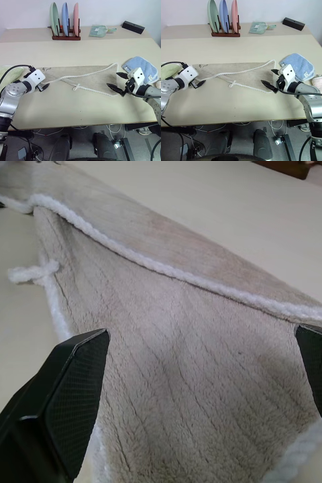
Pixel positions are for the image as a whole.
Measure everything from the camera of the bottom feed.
In the actual world, the towel at (193, 335) is how far from the surface at (120, 310) in centimetres? No need to be exact.
Roughly 6 cm.
Distance of the surface at (180, 302) from the lens in centimetres? No need to be exact.
Roughly 20 cm.
I need to know which is nearer the camera, the surface at (176, 235) or the towel at (193, 335).
The towel at (193, 335).
What's the z-distance of the surface at (146, 327) from the camera in centimetres? No need to be exact.
Roughly 18 cm.
Distance from the surface at (146, 327) to the surface at (256, 418) in centimetres? No need to be exact.
Roughly 9 cm.
depth of the surface at (120, 310)
Answer in centimetres. No need to be exact.
Roughly 19 cm.
What's nearer the camera in this picture, the surface at (256, 418) or the surface at (34, 278)?
The surface at (256, 418).
Give me the depth of the surface at (115, 372). Answer in centimetres. No need to be exact.
Roughly 16 cm.
